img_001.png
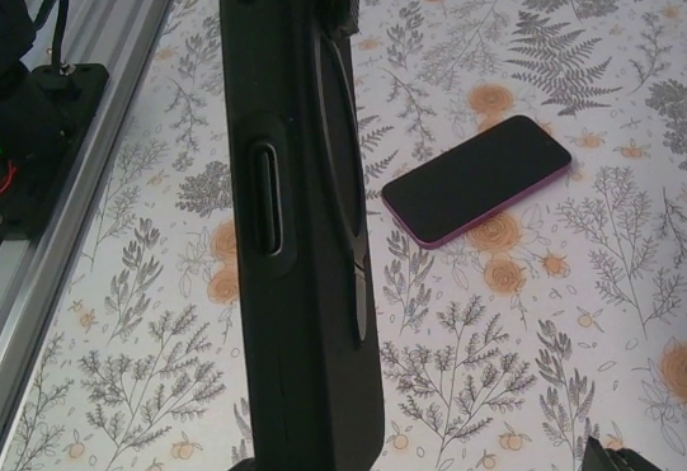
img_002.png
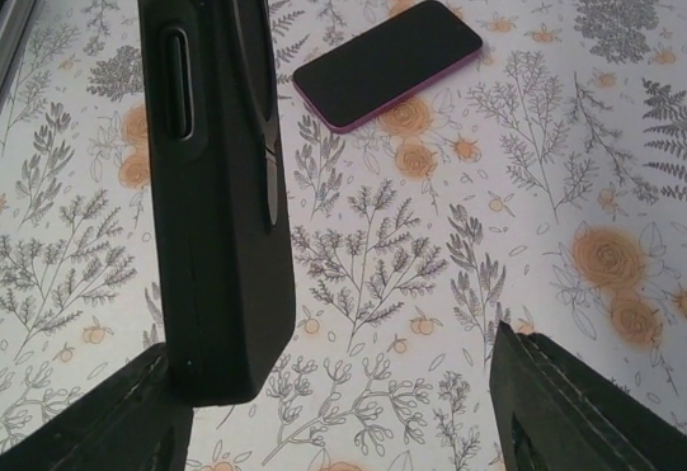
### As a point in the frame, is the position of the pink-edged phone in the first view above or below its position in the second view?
Below.

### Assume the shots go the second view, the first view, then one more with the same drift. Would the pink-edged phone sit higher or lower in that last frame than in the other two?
Lower.

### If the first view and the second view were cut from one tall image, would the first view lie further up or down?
Up.

